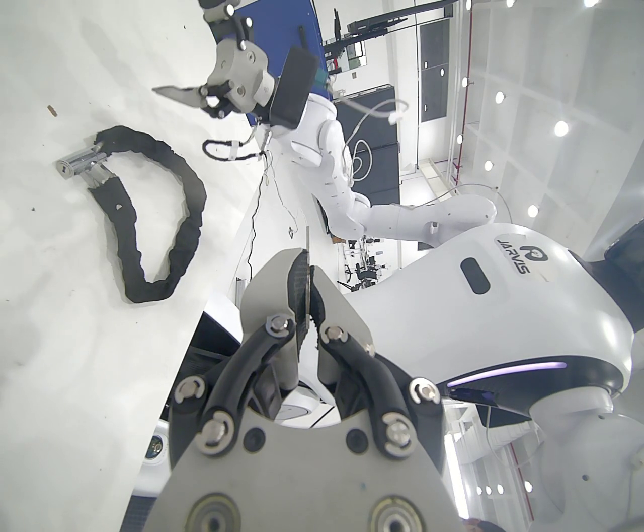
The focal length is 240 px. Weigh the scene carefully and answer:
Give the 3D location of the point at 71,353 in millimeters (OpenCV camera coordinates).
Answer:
(-210, 74, 200)

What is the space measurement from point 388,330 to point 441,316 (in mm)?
85

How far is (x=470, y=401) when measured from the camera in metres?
0.359

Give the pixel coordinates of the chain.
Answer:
(150, 200)

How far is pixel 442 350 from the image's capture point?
1.129ft

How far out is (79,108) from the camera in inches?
9.18

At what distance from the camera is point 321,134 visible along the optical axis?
37.3cm

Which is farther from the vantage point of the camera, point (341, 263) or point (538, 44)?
point (341, 263)

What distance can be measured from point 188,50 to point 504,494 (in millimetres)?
6818

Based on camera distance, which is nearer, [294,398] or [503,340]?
[503,340]

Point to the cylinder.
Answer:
[75, 163]

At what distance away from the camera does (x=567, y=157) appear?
10.135 ft

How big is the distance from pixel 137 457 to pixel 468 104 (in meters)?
7.049

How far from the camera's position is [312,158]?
1.272 feet

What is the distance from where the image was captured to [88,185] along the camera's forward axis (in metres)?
0.238

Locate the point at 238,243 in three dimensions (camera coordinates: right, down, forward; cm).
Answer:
(-49.3, -19.0, 171.2)

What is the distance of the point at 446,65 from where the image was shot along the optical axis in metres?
4.617

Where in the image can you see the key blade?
(307, 243)

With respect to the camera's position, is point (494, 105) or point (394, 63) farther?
point (394, 63)

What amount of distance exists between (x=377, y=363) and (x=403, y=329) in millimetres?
341
